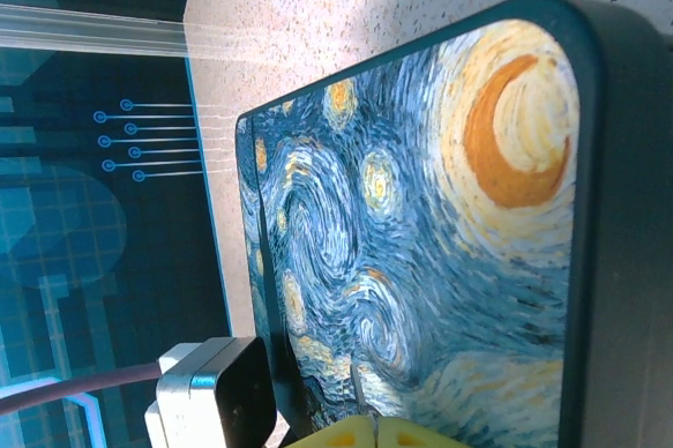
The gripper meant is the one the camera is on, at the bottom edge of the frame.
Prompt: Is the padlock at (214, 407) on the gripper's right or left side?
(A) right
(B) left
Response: (B) left

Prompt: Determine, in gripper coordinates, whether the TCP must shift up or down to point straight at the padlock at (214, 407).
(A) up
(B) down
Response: (B) down

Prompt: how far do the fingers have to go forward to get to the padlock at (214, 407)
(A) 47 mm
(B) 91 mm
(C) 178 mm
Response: (A) 47 mm

